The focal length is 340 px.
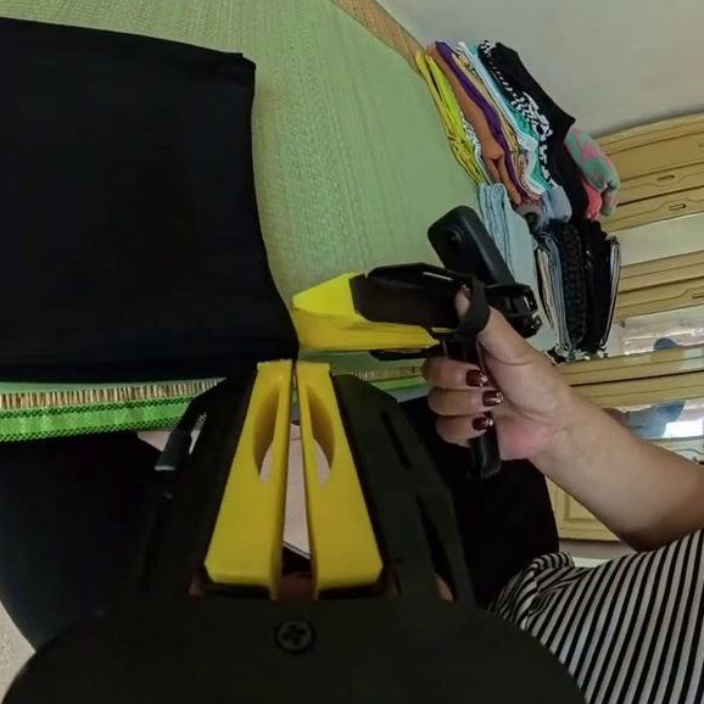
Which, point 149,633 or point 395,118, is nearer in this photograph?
point 149,633

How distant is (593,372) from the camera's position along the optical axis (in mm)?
1665

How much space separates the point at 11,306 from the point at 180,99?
23.4cm

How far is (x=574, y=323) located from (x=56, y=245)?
1540 mm

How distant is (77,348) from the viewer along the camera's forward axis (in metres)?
0.168

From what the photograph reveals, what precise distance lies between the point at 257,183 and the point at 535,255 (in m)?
1.387

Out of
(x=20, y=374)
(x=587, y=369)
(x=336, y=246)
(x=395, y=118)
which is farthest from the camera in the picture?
(x=587, y=369)

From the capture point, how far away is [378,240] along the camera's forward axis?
0.489 meters

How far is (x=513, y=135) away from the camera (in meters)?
0.833

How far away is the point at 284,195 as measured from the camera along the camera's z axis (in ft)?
1.197

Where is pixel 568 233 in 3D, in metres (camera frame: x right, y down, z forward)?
(0.936, -0.509, 1.286)

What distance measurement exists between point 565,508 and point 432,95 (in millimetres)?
2149

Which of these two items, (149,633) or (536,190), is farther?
(536,190)

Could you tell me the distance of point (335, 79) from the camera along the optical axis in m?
0.511

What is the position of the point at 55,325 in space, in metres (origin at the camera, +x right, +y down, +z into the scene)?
(-0.179, -0.020, 0.157)

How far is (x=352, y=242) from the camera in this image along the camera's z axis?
0.440 m

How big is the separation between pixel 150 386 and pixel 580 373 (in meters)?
2.089

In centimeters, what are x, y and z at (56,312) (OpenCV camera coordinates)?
(-17.9, -2.9, 15.9)

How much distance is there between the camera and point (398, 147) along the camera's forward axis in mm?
626

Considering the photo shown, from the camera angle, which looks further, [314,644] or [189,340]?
[189,340]

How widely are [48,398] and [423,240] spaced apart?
59.2 centimetres

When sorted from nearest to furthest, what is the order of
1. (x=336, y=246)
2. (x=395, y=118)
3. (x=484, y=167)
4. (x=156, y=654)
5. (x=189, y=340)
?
(x=156, y=654)
(x=189, y=340)
(x=336, y=246)
(x=395, y=118)
(x=484, y=167)

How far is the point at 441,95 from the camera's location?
92.1cm
